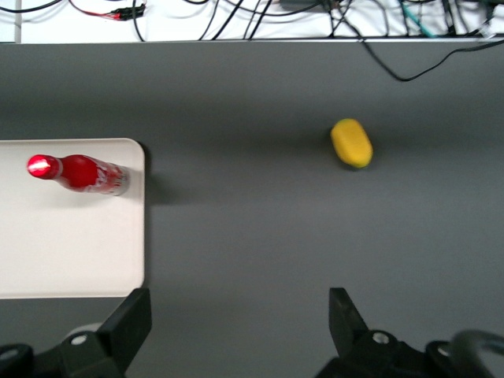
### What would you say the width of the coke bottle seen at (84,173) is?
47 millimetres.

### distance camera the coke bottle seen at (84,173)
398 millimetres.

